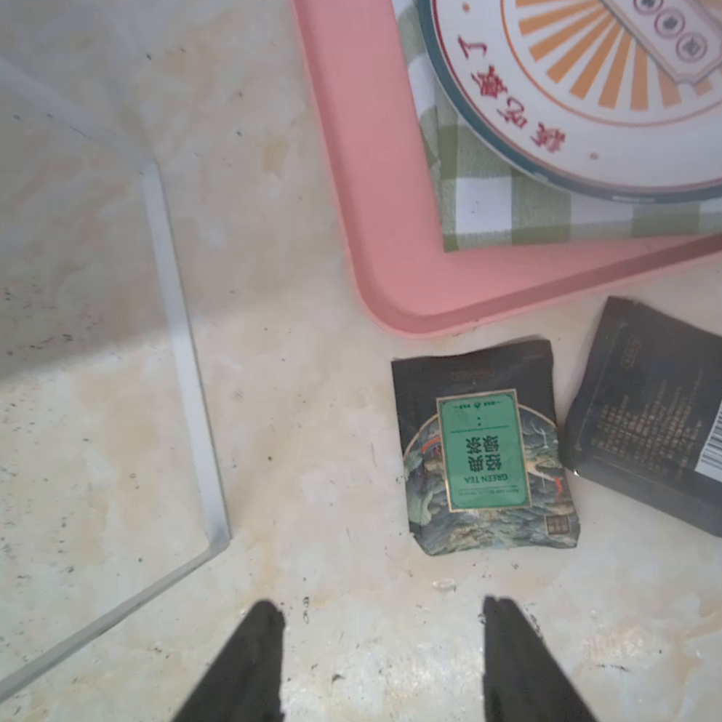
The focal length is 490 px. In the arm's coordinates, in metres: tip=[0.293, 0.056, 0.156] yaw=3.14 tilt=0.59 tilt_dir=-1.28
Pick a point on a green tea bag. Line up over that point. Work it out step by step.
Green tea bag: pixel (483, 449)
Spot straight below the gripper: (444, 478)
Gap right in the image ≈ 0.018 m
Gap up in the image ≈ 0.013 m
Image right, in the arm's axes = (cos(yaw), sin(yaw)) = (cos(3.14), sin(3.14)) = (-1.000, 0.002)
Image up, in the arm's axes = (-sin(yaw), cos(yaw)) = (-0.002, -1.000)
Move = gap right · image right + gap up · image up = 0.018 · (-1.000, 0.002) + 0.013 · (-0.002, -1.000) = (-0.018, -0.013) m
Goal = tip + move = (0.293, 0.056) + (-0.018, -0.013) = (0.275, 0.043) m
Length of the move = √((-0.018)² + (-0.013)²) = 0.022 m
Lined up before the move (within 0.02 m)? 0.022 ≥ 0.02, so no
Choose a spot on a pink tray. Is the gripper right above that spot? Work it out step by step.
Pink tray: pixel (355, 169)
Spot straight below the gripper: (444, 478)
Gap right in the image ≈ -0.043 m
Gap up in the image ≈ 0.141 m
Image right, in the arm's axes = (cos(yaw), sin(yaw)) = (cos(3.14), sin(3.14)) = (-1.000, 0.002)
Image up, in the arm's axes = (-sin(yaw), cos(yaw)) = (-0.002, -1.000)
Move = gap right · image right + gap up · image up = -0.043 · (-1.000, 0.002) + 0.141 · (-0.002, -1.000) = (0.043, -0.141) m
Goal = tip + move = (0.293, 0.056) + (0.043, -0.141) = (0.336, -0.085) m
Length of the move = √(0.043² + (-0.141)²) = 0.147 m
Lined up (within 0.02 m)? 0.147 ≥ 0.02, so no
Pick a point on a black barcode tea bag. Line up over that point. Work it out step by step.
Black barcode tea bag: pixel (680, 418)
Spot straight below the gripper: (444, 478)
Gap right in the image ≈ 0.103 m
Gap up in the image ≈ 0.028 m
Image right, in the arm's axes = (cos(yaw), sin(yaw)) = (cos(3.14), sin(3.14)) = (-1.000, 0.002)
Image up, in the arm's axes = (-sin(yaw), cos(yaw)) = (-0.002, -1.000)
Move = gap right · image right + gap up · image up = 0.103 · (-1.000, 0.002) + 0.028 · (-0.002, -1.000) = (-0.103, -0.028) m
Goal = tip + move = (0.293, 0.056) + (-0.103, -0.028) = (0.190, 0.028) m
Length of the move = √((-0.103)² + (-0.028)²) = 0.107 m
Lined up before the move (within 0.02 m)? 0.107 ≥ 0.02, so no
